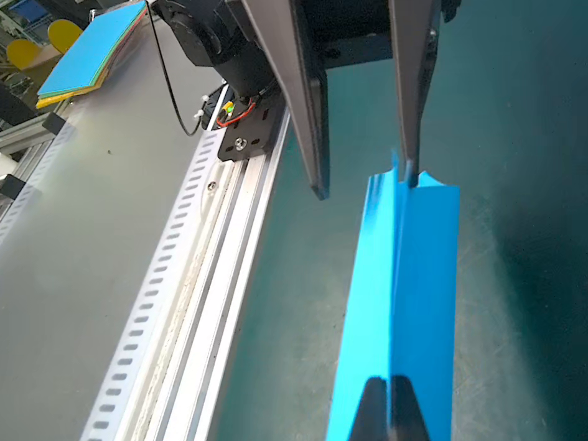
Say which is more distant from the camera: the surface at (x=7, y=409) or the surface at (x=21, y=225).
Probably the surface at (x=21, y=225).

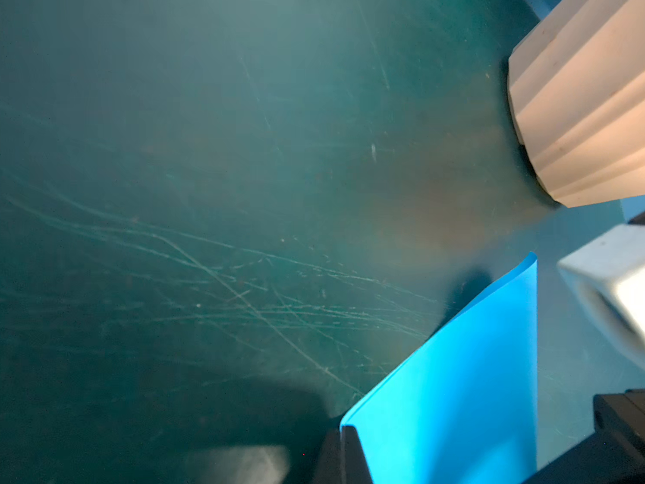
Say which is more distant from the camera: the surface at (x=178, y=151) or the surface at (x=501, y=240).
Probably the surface at (x=501, y=240).

